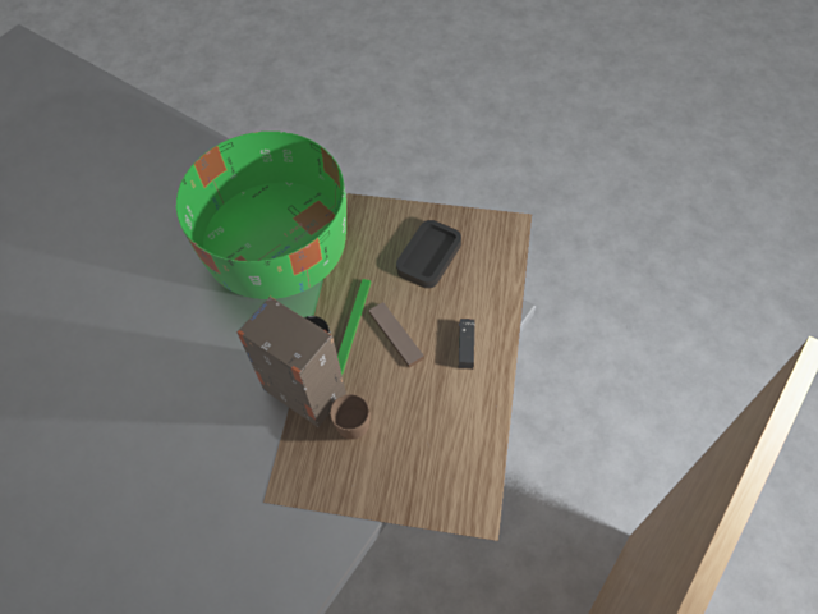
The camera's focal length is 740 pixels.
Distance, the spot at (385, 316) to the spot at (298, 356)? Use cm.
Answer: Roughly 23.0 cm.
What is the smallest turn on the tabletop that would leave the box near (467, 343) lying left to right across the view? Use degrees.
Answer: Roughly 87°.
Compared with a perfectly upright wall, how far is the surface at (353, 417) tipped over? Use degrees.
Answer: Roughly 90°.
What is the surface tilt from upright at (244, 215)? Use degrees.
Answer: Roughly 90°.
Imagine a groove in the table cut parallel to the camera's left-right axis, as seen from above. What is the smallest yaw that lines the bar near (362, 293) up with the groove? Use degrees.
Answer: Roughly 77°.
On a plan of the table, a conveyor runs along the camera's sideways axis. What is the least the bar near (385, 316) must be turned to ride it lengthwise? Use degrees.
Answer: Roughly 57°.
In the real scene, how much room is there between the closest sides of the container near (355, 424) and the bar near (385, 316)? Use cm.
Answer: Roughly 8.9 cm.
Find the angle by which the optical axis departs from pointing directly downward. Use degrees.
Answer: Roughly 31°.
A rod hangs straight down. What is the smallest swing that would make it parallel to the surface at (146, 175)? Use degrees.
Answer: Roughly 90°.
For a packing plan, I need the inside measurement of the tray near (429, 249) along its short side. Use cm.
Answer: Roughly 5.1 cm.
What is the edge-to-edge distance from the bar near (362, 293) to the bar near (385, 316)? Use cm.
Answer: Roughly 1.1 cm.
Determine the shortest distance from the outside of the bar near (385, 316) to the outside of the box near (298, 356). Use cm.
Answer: Roughly 9.3 cm.
